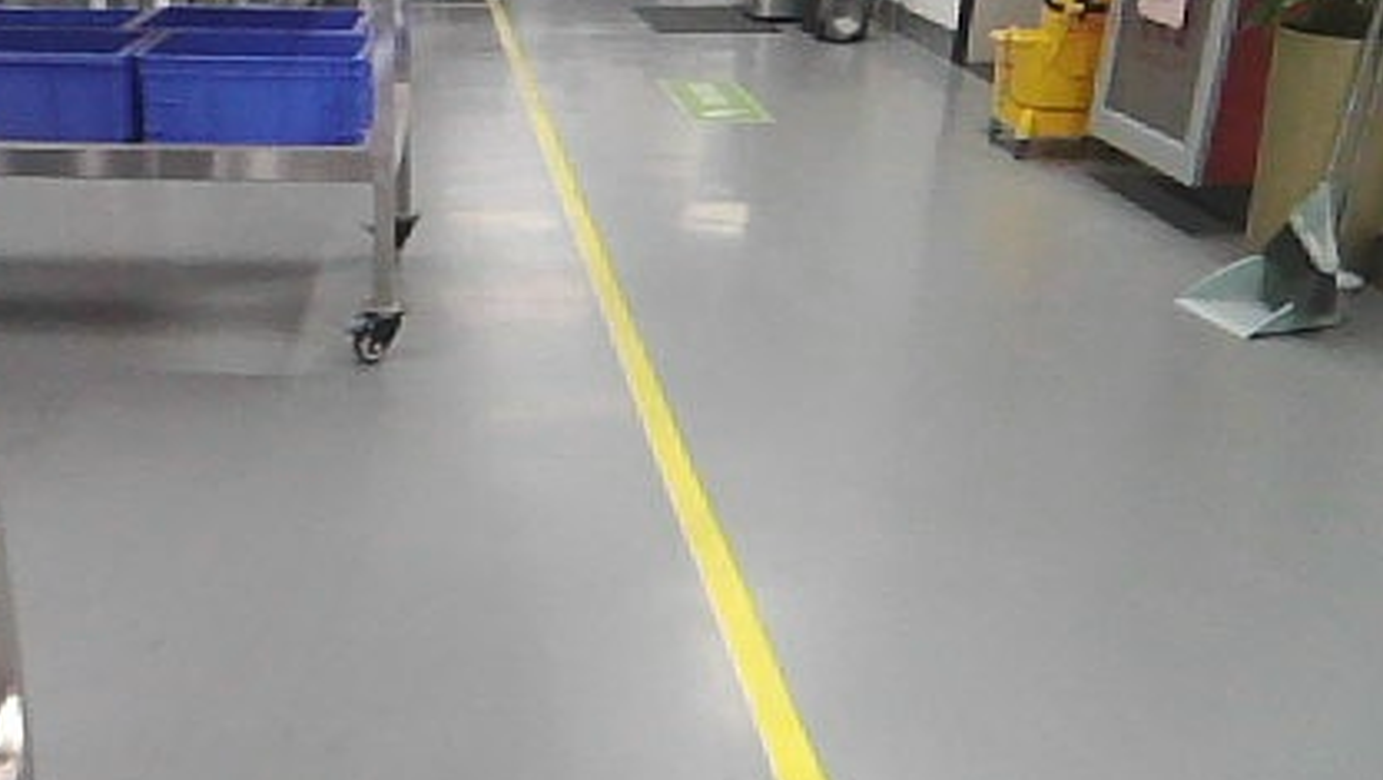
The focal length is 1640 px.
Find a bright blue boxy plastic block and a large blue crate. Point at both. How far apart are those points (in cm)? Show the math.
Bright blue boxy plastic block: at (44, 81), depth ~ 292.6 cm
Large blue crate: at (213, 87), depth ~ 296.3 cm
Offset across the image ~ 29.4 cm
Depth offset = 296.3 - 292.6 = 3.7 cm
Total distance = sqrt(offset across the image**2 + depth offset**2) = sqrt(29.4**2 + 3.7**2) = 29.6 cm
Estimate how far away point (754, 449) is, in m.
2.714
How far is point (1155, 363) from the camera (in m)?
3.134
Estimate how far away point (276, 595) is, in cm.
221.1
